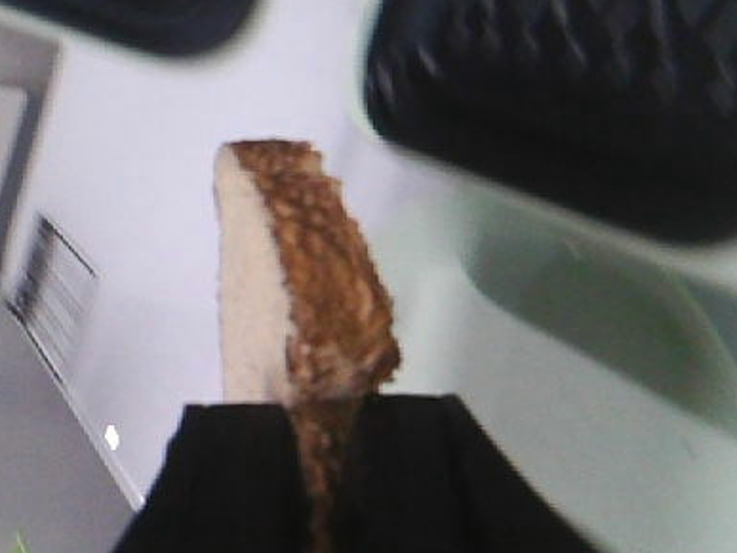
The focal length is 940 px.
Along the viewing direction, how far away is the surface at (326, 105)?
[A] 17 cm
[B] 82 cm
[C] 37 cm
C
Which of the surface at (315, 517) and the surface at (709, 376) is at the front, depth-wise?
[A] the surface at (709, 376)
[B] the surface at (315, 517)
B
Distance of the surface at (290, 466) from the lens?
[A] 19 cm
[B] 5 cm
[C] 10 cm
C
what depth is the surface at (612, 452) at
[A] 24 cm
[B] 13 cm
A
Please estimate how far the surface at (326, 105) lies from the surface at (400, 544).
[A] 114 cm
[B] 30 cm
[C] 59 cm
B
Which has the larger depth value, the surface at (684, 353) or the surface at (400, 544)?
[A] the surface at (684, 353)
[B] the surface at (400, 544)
A
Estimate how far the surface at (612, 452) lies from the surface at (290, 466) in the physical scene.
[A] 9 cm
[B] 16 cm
B
